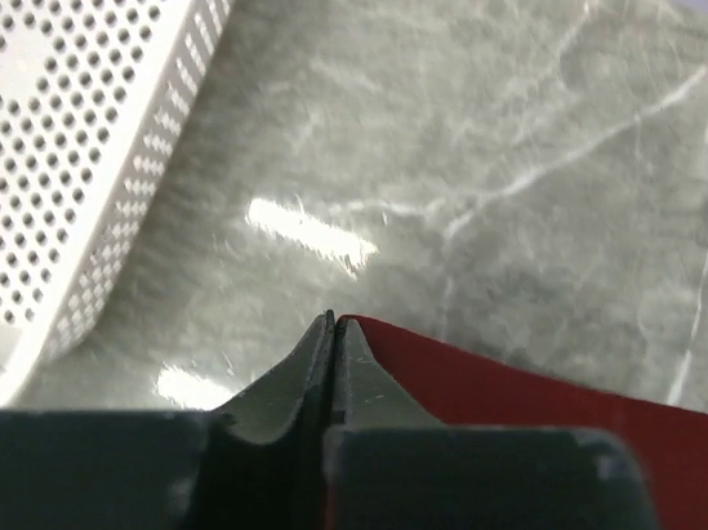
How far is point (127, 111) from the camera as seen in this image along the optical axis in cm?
19.1

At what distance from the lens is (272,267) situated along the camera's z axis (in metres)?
0.276

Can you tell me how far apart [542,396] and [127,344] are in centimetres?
22.7

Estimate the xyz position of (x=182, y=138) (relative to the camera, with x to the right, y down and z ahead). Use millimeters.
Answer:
(-95, -70, 280)

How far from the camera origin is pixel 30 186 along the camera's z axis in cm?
28.0

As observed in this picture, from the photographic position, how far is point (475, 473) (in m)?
0.031

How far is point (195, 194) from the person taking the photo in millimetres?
279

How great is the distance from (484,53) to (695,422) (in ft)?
0.734

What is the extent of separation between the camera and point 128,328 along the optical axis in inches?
11.07

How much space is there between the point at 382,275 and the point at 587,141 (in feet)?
0.425

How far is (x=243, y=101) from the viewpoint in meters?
0.277

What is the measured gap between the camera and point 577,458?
1.24 inches

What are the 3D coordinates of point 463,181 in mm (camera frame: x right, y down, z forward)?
(58, -45, 269)

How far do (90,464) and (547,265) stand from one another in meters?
0.263

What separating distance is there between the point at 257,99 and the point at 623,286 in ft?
0.723

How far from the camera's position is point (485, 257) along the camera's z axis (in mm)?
268

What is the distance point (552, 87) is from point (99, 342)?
0.284 m

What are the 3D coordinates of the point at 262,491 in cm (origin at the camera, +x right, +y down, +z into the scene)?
(-0.9, 2.3, 5.0)
